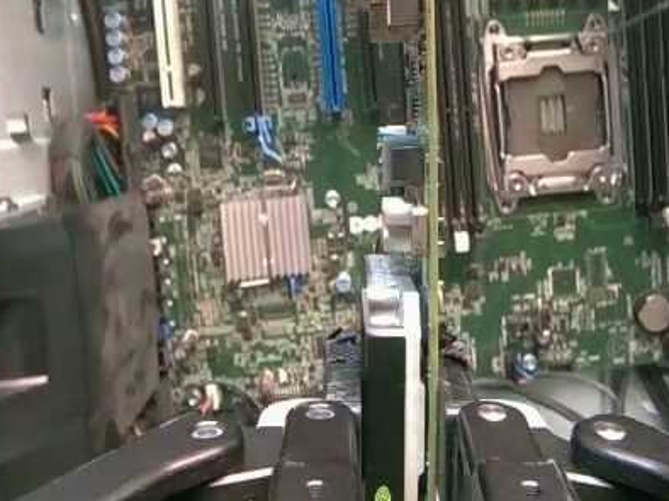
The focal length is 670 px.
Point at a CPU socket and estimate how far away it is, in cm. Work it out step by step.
Position in the image: (550, 89)
Endpoints: (547, 36), (556, 192)
Span in the image = √((556 - 547)² + (192 - 36)²) = 156 px
True span ≈ 8.3 cm
Depth = focal length × true span / span in the image = 670 × 8.3 / 156 = 35.6 cm
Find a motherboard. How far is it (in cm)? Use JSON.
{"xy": [267, 116], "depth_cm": 34.5}
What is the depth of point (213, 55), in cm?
34.3
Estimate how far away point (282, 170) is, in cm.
35.2
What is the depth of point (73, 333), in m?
0.233
